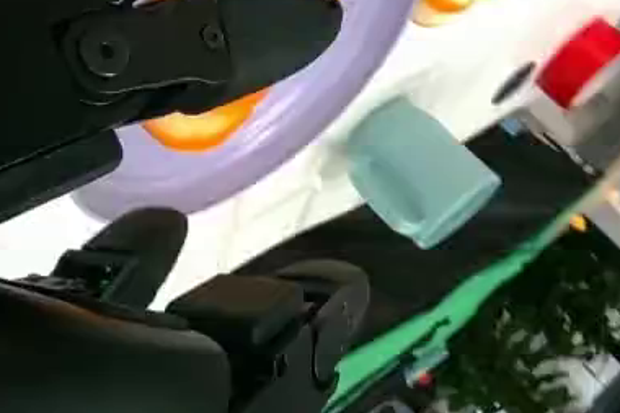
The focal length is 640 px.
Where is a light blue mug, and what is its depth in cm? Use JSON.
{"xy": [426, 185], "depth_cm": 45.4}
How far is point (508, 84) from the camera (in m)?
0.654
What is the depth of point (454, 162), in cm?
45.9
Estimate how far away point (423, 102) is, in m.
0.535
